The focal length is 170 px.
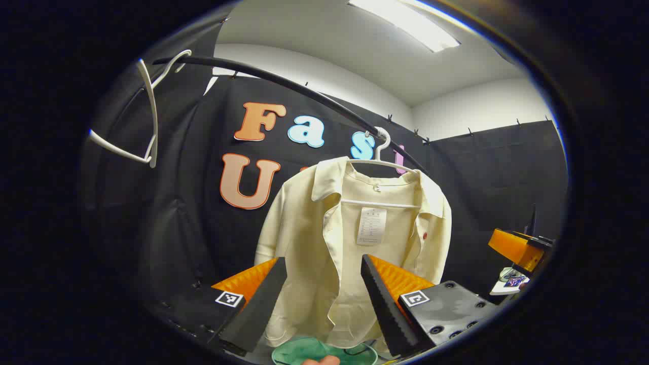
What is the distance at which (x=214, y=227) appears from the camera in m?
0.708

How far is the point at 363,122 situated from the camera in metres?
0.300

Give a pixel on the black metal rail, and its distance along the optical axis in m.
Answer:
(284,83), 0.193 m

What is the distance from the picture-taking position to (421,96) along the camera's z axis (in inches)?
78.73

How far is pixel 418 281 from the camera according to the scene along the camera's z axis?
3.30 inches

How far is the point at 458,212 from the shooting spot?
0.845 metres

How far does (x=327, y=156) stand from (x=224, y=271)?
1004 millimetres

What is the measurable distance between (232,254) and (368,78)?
8.619 feet

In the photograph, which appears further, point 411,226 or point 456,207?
point 456,207

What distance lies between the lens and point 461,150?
0.963 metres

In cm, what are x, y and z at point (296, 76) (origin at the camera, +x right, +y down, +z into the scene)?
(-24.9, -108.4, 112.2)

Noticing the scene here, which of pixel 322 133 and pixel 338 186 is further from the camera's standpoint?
pixel 322 133

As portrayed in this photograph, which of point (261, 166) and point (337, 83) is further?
point (337, 83)

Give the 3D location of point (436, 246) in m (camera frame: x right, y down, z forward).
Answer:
(0.245, 0.154, 0.269)

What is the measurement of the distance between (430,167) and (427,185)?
103.9 centimetres

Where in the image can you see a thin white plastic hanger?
(380, 162)

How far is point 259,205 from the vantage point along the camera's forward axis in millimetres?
774

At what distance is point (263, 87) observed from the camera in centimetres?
87.5

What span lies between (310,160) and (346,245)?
693mm
